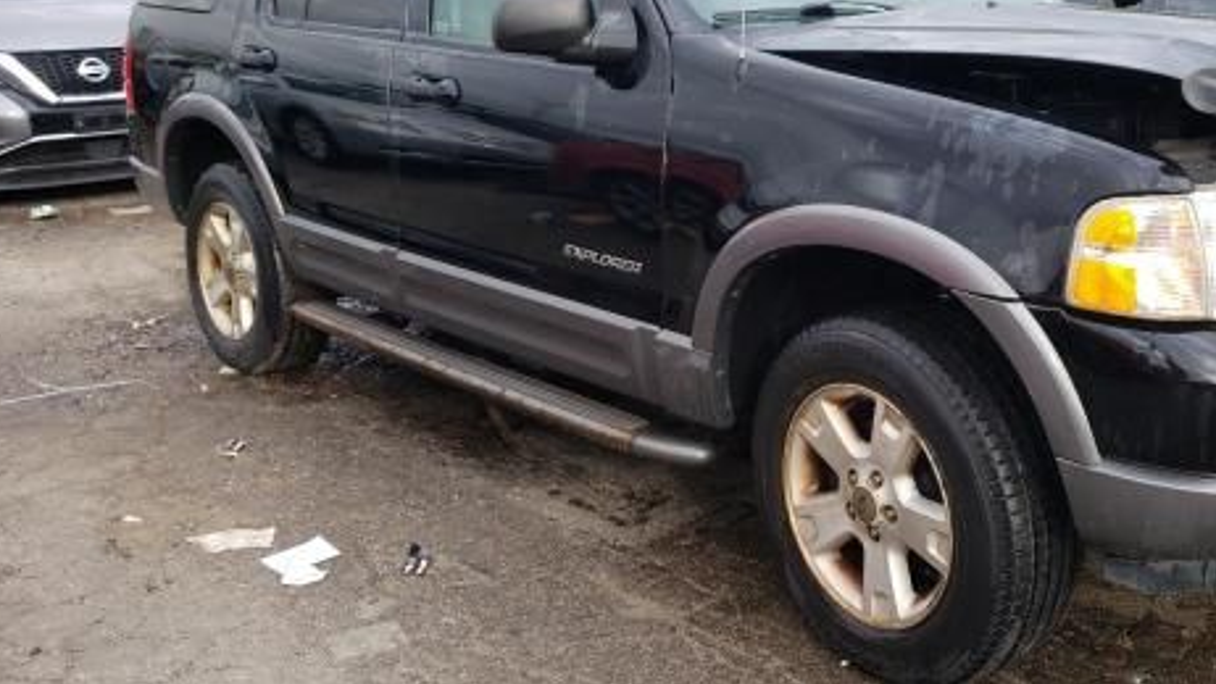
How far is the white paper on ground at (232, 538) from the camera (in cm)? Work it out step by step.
Opposite edges: (187, 541), (276, 533)
Real size ≈ 25.9 cm
Size in pixels = √((276 - 187)² + (541 - 533)²) = 89 px
Focal length ≈ 1300 px
Distance from the camera = focal length × real size / size in pixels = 1300 × 25.9 / 89 = 378.3 cm
